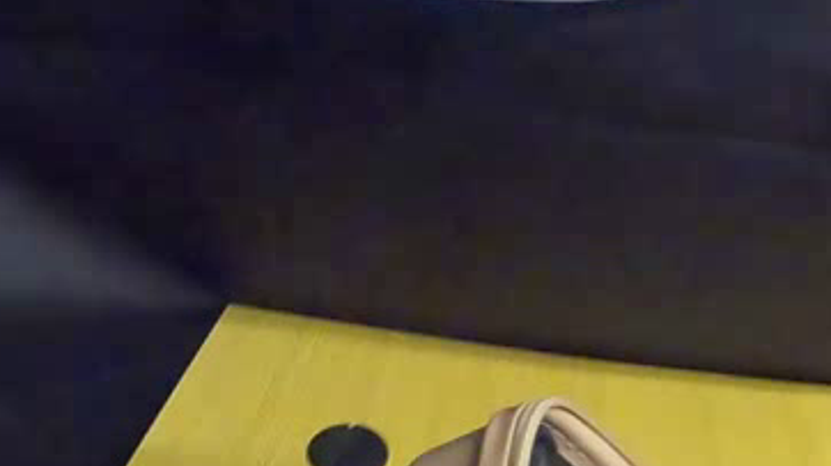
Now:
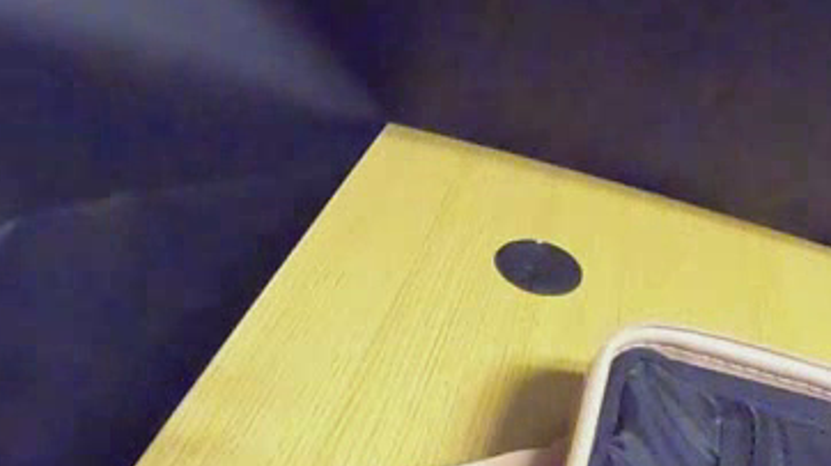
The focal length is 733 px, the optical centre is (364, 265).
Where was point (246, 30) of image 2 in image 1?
[67, 251]
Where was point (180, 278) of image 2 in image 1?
[62, 464]
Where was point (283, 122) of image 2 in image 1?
[126, 322]
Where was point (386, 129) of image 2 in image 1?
[225, 313]
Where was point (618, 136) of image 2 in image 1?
[424, 302]
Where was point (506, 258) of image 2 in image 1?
[317, 447]
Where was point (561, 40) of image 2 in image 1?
[339, 235]
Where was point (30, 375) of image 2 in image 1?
out of view
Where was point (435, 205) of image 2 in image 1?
[260, 388]
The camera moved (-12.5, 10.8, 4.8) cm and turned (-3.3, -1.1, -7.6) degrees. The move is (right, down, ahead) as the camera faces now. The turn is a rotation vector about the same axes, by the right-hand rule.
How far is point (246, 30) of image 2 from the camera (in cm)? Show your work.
Match in image 1: (67, 251)
Lens distortion: too large to triangulate
Estimated depth ≈ 46.0 cm
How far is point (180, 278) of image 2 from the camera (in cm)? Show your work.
Match in image 1: (62, 464)
Lens distortion: too large to triangulate
Estimated depth ≈ 50.3 cm
